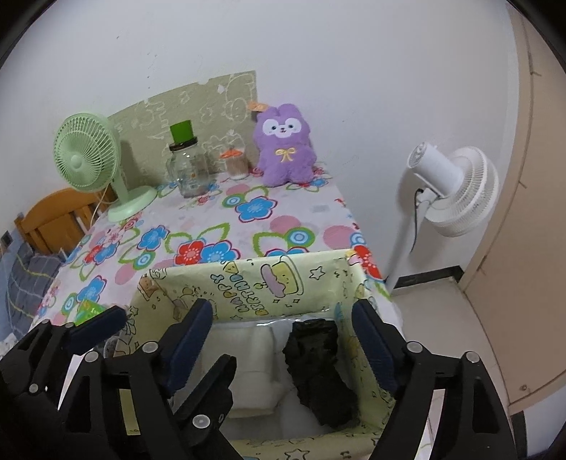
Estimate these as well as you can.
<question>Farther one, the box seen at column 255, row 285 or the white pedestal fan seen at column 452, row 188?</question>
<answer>white pedestal fan</answer>
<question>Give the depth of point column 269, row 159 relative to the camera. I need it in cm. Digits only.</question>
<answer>47.9</answer>
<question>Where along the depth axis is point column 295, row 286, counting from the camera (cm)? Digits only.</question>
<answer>18.9</answer>
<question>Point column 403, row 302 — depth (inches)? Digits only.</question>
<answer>39.1</answer>
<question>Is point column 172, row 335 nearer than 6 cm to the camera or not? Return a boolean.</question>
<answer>False</answer>
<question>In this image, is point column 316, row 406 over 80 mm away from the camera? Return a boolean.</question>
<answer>True</answer>
